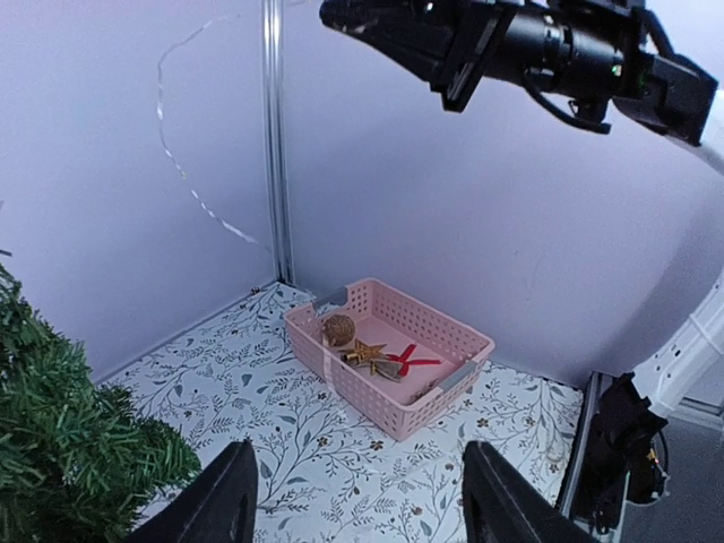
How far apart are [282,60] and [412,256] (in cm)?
49.7

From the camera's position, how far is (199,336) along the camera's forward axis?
0.708 m

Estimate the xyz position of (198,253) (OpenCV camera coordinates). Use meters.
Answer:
(-0.324, -0.026, 0.737)

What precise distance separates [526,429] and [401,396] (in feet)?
0.663

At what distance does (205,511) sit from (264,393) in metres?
0.556

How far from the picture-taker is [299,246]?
909 millimetres

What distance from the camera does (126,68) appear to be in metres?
0.496

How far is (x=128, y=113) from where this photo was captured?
53.0 cm

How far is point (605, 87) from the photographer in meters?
0.204

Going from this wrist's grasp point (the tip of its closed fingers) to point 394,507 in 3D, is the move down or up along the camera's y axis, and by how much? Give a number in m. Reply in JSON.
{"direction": "down", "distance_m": 0.239}

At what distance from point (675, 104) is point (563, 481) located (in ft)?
1.539

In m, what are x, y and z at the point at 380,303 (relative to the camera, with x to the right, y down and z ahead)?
(0.043, 0.073, 0.752)

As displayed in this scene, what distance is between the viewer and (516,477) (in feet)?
0.239

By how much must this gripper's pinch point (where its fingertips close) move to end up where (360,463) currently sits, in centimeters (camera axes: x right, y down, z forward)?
(0.2, 20.8, 37.2)

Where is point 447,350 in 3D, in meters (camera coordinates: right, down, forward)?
(0.154, 0.145, 0.648)

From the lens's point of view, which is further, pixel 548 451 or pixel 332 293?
pixel 332 293

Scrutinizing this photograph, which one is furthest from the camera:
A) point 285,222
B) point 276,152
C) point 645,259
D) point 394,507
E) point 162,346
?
point 285,222

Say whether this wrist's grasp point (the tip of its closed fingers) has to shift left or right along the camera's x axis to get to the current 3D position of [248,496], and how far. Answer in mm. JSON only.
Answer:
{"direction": "left", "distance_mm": 29}

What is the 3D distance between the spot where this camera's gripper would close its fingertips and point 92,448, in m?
0.173

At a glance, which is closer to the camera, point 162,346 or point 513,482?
point 513,482

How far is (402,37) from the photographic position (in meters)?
0.191

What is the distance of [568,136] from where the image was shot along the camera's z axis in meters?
0.499

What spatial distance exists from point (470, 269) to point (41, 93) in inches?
30.42

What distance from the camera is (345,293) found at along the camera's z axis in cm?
72.0

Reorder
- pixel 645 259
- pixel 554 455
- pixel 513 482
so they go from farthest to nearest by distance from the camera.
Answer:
1. pixel 645 259
2. pixel 554 455
3. pixel 513 482

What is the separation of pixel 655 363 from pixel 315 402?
1.559ft
